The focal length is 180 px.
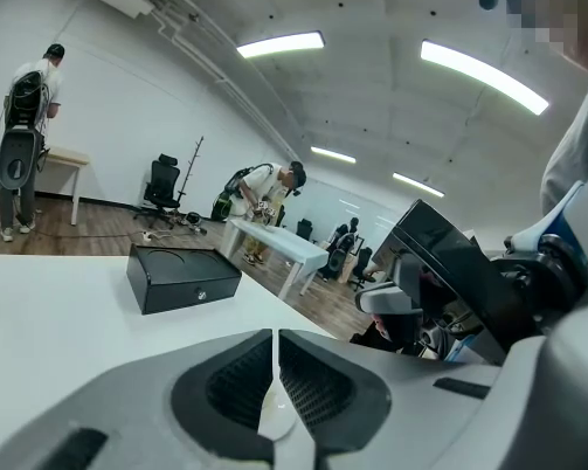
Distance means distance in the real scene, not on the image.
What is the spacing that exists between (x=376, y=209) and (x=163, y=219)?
492.7 centimetres

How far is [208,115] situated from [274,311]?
150.52 inches

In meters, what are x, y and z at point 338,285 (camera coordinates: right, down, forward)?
(0.956, 1.074, 3.652)

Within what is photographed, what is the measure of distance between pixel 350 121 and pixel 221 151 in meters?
3.04

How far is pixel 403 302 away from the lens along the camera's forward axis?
17.3cm

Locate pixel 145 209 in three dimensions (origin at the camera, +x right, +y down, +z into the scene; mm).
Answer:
(-2602, -479, 2494)

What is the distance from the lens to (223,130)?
327.4cm

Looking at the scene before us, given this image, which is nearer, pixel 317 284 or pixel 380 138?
pixel 317 284

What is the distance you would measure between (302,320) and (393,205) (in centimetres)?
488.3

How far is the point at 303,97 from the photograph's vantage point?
11.663 ft

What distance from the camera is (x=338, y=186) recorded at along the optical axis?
4.99 metres

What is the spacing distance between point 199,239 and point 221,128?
2.39 meters

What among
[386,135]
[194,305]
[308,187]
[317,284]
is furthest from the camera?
[308,187]

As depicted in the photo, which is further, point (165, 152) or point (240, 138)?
point (240, 138)

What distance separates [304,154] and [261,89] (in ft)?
9.34

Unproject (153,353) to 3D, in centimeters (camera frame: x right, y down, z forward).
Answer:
(-20.1, 17.4, 17.9)

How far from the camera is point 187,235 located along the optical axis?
8.359ft

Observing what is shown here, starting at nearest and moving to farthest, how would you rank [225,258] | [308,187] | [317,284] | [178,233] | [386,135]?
1. [225,258]
2. [178,233]
3. [317,284]
4. [386,135]
5. [308,187]

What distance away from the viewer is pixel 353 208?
15.745ft

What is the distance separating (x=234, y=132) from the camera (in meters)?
3.52

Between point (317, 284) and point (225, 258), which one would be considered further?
point (317, 284)

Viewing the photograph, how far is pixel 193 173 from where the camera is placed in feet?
10.27

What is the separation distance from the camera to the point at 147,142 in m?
2.14
